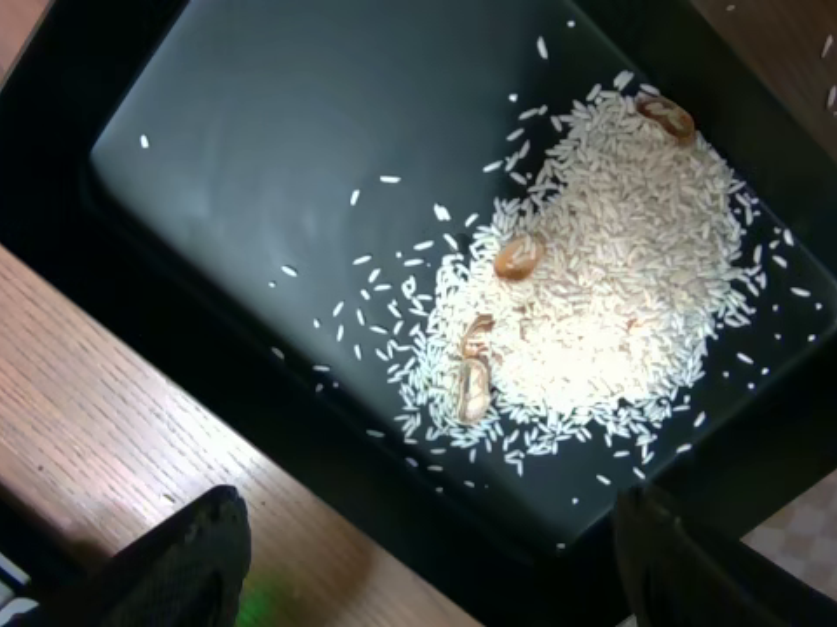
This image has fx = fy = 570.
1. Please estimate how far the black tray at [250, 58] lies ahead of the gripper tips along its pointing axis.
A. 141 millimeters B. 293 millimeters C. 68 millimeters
A.
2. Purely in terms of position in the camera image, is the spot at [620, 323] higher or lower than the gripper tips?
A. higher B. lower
A.
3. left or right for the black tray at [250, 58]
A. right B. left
B.
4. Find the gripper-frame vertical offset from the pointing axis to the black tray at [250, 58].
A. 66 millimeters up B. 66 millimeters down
A.
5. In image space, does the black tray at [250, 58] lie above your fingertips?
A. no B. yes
B.
